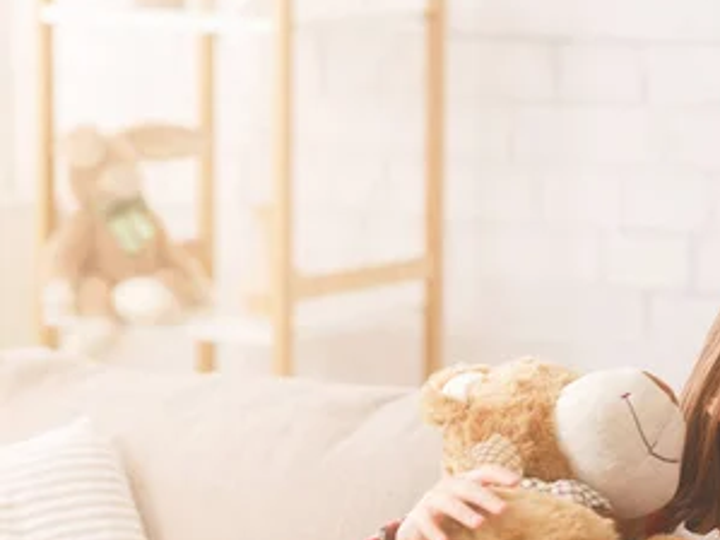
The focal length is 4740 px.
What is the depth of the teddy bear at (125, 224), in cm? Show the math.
Opposite edges: (117, 130), (117, 322)
Physical size: about 18.0 cm
Size in pixels = 322 - 130 = 192 px
Distance from the camera = focal length * physical size / size in pixels = 4740 * 18.0 / 192 = 444.4 cm
